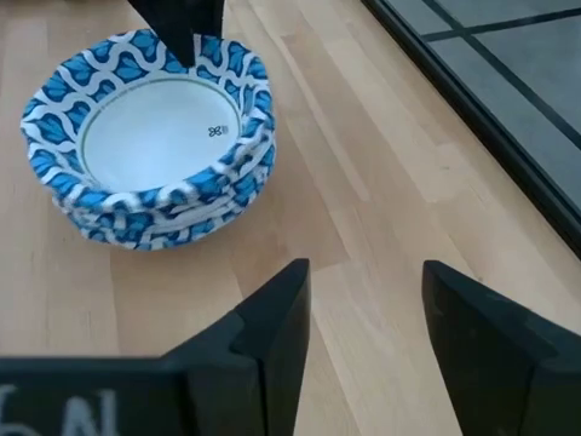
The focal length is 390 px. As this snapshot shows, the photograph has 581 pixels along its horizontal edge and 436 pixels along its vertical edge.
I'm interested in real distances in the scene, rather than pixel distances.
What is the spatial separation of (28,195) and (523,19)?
106.86 inches

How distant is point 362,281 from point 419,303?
0.05 meters

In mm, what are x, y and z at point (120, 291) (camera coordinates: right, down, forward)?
(-127, 55, 305)

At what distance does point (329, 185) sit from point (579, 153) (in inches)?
68.89

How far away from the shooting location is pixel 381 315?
28.4 cm

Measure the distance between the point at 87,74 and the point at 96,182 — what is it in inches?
3.65

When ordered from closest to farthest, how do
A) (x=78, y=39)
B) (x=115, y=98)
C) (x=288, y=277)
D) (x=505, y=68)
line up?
(x=288, y=277) → (x=115, y=98) → (x=78, y=39) → (x=505, y=68)

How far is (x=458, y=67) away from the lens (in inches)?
76.02

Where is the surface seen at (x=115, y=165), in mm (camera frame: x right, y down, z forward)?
(-138, -42, 323)

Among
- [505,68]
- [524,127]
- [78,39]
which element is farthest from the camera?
[505,68]

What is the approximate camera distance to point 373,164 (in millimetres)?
371

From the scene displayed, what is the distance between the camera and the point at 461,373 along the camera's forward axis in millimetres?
79

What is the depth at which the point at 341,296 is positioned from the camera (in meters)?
0.30

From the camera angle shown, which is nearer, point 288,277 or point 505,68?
point 288,277

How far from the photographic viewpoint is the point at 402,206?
13.41 inches

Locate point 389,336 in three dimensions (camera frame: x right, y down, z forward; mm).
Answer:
(71, 84, 274)

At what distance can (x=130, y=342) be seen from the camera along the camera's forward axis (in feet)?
0.92

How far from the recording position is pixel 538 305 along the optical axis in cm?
28.4

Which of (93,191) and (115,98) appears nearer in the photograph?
(93,191)

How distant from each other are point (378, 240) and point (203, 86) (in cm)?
20.1

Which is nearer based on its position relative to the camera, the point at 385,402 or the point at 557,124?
the point at 385,402

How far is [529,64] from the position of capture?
1.95 m

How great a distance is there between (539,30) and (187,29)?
2.57 metres
